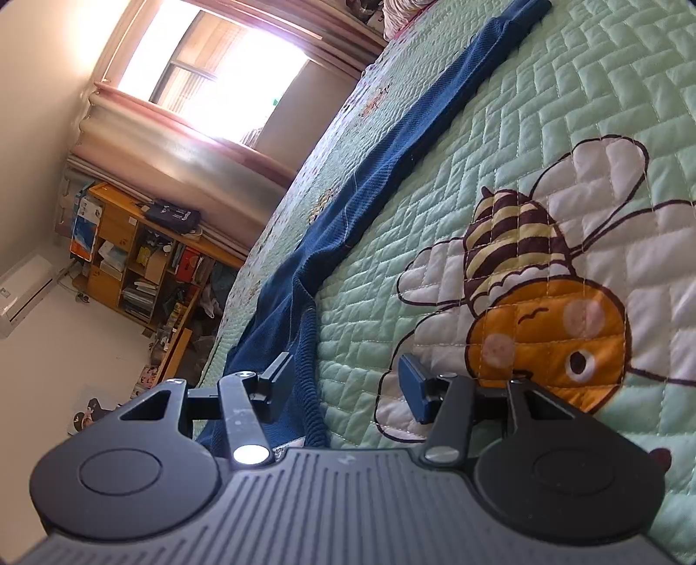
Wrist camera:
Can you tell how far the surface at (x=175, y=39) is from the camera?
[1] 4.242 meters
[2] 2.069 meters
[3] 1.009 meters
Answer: 2
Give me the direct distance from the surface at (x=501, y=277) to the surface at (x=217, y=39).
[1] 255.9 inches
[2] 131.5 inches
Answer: 2
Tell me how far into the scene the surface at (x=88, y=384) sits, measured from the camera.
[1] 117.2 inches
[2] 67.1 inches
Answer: 2
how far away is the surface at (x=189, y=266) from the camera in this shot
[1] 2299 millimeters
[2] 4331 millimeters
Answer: 1
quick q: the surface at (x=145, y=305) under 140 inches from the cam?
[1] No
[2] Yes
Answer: 2
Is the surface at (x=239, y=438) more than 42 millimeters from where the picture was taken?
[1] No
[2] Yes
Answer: 2
